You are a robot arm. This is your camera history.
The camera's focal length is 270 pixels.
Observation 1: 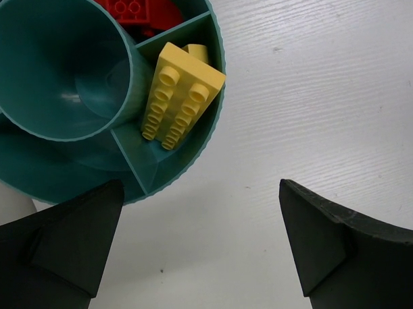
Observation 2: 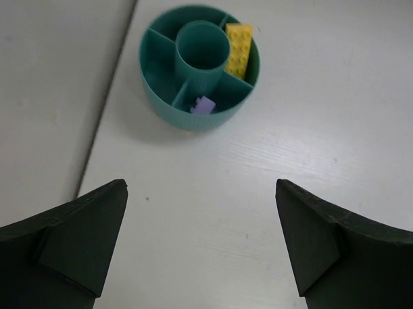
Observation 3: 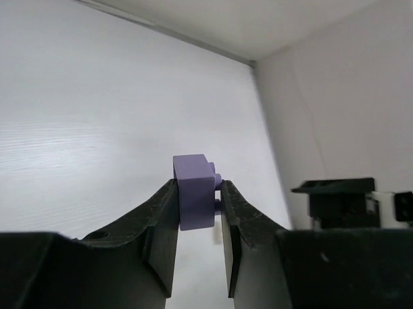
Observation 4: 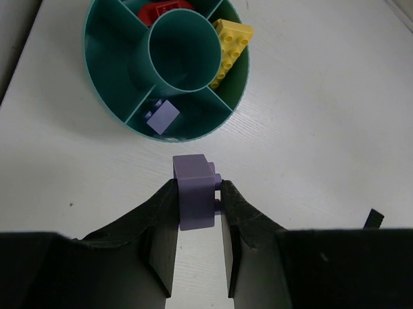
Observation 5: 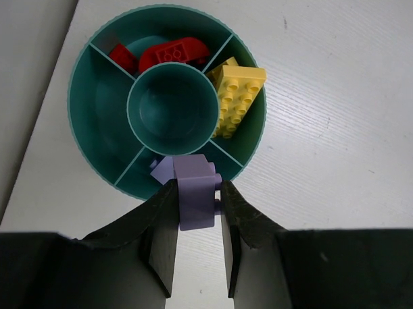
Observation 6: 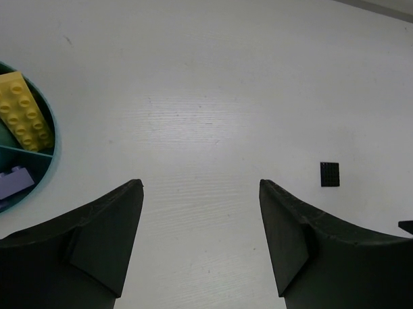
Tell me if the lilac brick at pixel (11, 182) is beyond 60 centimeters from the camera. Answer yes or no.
No.
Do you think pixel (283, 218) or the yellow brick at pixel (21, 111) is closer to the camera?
Pixel (283, 218).
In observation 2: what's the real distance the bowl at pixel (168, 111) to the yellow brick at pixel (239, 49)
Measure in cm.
Approx. 11.9 centimeters.
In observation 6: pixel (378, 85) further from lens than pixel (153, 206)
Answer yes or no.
Yes.
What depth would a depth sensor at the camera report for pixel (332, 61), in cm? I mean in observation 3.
Approx. 90.0 centimeters.
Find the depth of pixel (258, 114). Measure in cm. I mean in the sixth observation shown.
Approx. 45.8 centimeters.
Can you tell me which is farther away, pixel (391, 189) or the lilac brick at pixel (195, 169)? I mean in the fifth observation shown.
Pixel (391, 189).
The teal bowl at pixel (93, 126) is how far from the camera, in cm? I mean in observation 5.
Approx. 23.8 centimeters.
